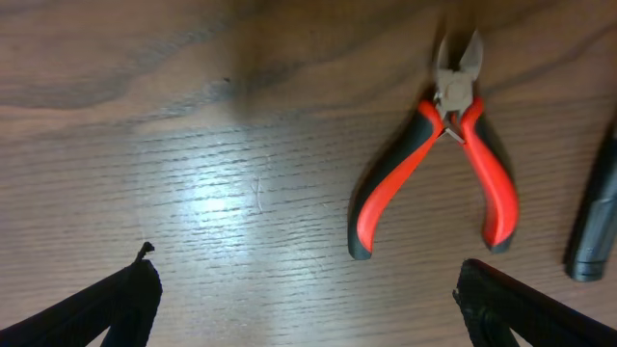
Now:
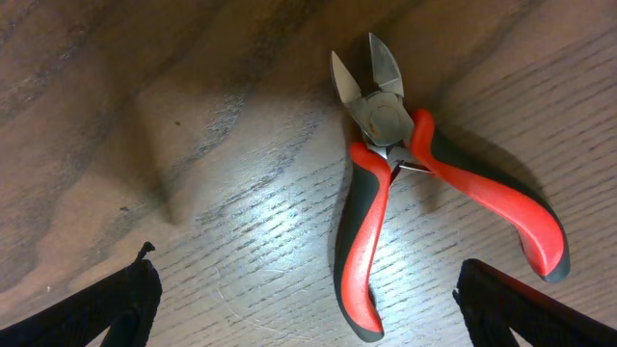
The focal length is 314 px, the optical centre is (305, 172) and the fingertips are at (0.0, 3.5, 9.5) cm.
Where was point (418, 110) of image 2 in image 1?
[478, 96]
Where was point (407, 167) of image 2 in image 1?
[450, 132]
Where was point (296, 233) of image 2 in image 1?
[343, 155]
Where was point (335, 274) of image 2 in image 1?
[356, 202]
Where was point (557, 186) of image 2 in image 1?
[524, 189]
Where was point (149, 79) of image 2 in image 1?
out of view
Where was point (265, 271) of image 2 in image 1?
[302, 178]
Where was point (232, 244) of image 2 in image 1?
[291, 145]
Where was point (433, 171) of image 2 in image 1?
[468, 144]
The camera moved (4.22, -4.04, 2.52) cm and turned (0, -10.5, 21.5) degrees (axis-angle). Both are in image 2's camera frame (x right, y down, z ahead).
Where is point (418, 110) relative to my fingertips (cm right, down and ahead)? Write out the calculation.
Same point in image 1: (478, 96)
Lens distortion: small
Without the rotation = (478, 96) rotated by (0, 10.5, -21.5) degrees = (514, 10)
Shift in y = 10 − 110 = -100 px
Pixels from centre = 10 − 172 = -162 px
Depth = (focal length × move down − pixels from centre × move ahead) / shift = (314 × (-4.04) − (-162) × 2.52) / (-100) = (-1268.56 − (-408.24)) / (-100) = -860.32 / (-100) = 8.6 cm
Right of the camera = (x − centre x) × depth / focal length = (418 − 305) × 8.6 / 314 = 3.1 cm
Down from the camera = (y − centre y) × depth / focal length = (110 − 172) × 8.6 / 314 = -1.7 cm
Offset = (right, down, depth) − fingertips = (3.1, -1.7, 8.6) − (0.0, 3.5, 9.5) = (3.1, -5.2, -0.9) cm
Between the fingers? no
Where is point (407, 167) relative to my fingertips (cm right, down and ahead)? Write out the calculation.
Same point in image 1: (450, 132)
Lens distortion: small
Without the rotation = (450, 132) rotated by (0, 10.5, -21.5) degrees = (497, 61)
Shift in y = 61 − 167 = -106 px
Pixels from centre = 61 − 172 = -111 px
Depth = (focal length × move down − pixels from centre × move ahead) / shift = (314 × (-4.04) − (-111) × 2.52) / (-106) = (-1268.56 − (-279.72)) / (-106) = -988.84 / (-106) = 9.3 cm
Right of the camera = (x − centre x) × depth / focal length = (407 − 305) × 9.3 / 314 = 3.0 cm
Down from the camera = (y − centre y) × depth / focal length = (167 − 172) × 9.3 / 314 = -0.1 cm
Offset = (right, down, depth) − fingertips = (3.0, -0.1, 9.3) − (0.0, 3.5, 9.5) = (3.0, -3.6, -0.2) cm
Between the fingers? no
